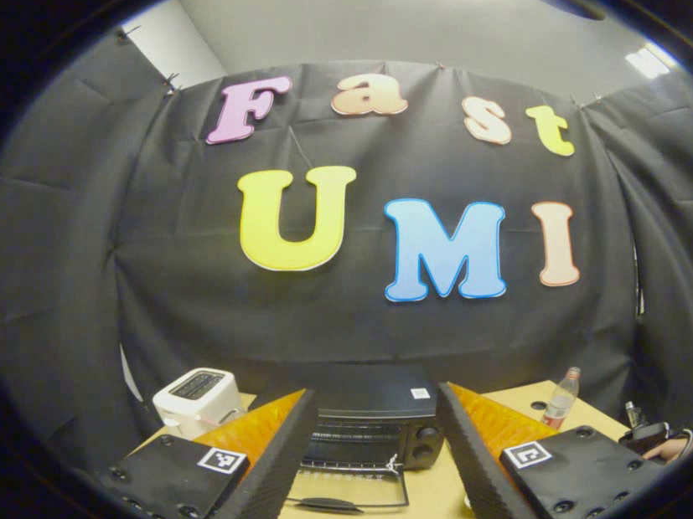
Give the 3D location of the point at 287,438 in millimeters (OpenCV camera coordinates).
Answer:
(-27, 85, 87)

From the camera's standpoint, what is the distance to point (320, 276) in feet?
2.353

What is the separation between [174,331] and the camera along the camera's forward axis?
73.8cm

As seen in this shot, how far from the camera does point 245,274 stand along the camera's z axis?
720mm

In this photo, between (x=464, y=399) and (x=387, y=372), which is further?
(x=387, y=372)

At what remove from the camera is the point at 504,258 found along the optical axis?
0.688m

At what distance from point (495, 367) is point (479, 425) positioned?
2.570 feet

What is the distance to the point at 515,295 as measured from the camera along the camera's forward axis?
681 millimetres

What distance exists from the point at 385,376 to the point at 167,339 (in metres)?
0.746

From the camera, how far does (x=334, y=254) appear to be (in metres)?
0.717

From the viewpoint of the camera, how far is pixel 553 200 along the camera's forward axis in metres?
0.674

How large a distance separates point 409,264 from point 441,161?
0.364 meters

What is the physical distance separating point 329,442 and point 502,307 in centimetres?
63.0

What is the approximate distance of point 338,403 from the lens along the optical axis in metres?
0.415

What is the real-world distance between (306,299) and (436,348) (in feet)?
1.321

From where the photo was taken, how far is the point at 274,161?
742mm

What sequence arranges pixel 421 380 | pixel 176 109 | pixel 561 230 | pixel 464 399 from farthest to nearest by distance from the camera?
pixel 176 109 > pixel 561 230 > pixel 421 380 > pixel 464 399

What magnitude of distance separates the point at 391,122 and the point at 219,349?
95.8 cm

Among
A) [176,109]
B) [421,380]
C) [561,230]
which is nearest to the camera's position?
[421,380]

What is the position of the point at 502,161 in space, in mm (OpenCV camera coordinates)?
(483, -364, 691)

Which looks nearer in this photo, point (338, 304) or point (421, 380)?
point (421, 380)

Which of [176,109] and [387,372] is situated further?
[176,109]

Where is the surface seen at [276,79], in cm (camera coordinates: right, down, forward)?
(-27.5, -76.0, 75.2)
